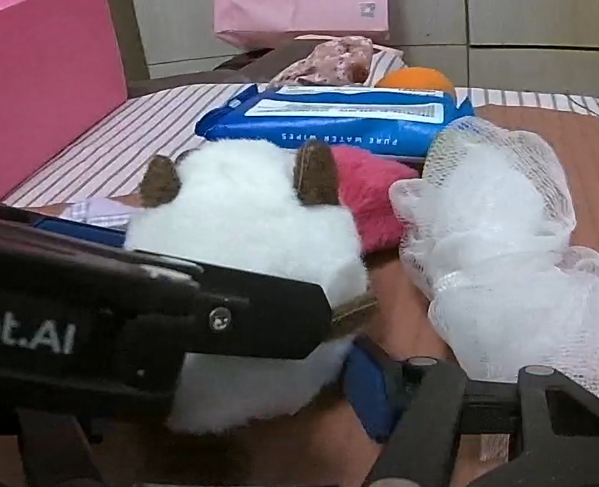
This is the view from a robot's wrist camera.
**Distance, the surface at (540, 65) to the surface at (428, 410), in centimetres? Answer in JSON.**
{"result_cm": 109.9}

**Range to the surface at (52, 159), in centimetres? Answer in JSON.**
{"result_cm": 33.2}

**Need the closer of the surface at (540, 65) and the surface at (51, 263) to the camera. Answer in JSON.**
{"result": "surface at (51, 263)"}

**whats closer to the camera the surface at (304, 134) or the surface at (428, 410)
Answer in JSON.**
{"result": "surface at (428, 410)"}

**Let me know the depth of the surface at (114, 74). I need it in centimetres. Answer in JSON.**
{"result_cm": 39.3}

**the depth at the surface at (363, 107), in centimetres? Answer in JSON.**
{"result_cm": 24.6}

